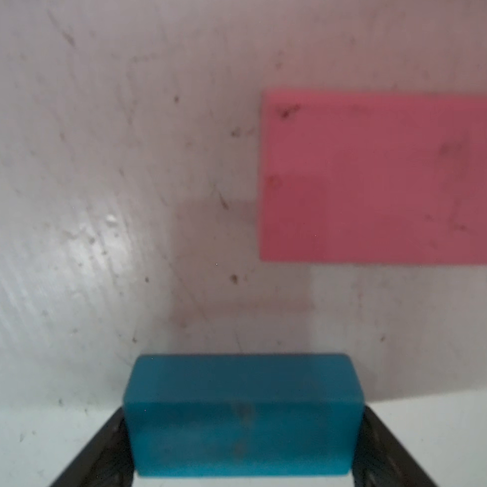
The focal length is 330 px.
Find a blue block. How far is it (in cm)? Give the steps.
Pixel: (225, 415)
Edge pixels: (125, 416), (362, 415)
Span in pixels = sqrt((362 - 125)^2 + (416 - 415)^2) = 237 px
Physical span: about 6.0 cm
Depth = focal length * physical span / span in pixels = 330 * 6.0 / 237 = 8.4 cm
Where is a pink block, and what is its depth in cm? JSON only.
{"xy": [397, 179], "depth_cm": 5.9}
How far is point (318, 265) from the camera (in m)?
0.083
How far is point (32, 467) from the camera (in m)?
0.115
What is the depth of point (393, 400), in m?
0.104
